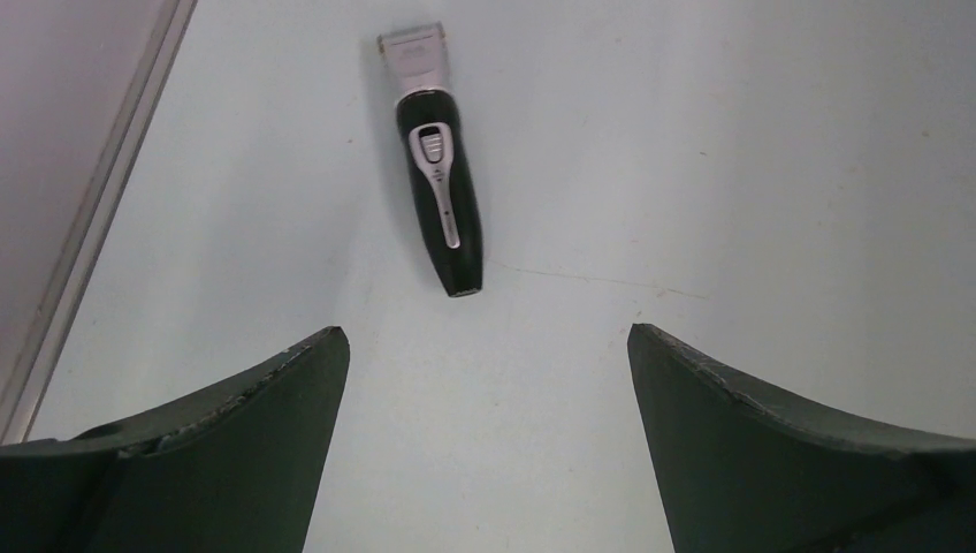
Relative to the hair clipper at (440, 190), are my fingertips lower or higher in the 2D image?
The fingertips are lower in the 2D image.

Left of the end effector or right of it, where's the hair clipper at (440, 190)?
The hair clipper at (440, 190) is positioned to the gripper's left.

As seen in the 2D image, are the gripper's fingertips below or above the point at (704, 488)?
The gripper's fingertips appear above the point at (704, 488) in the 2D image.

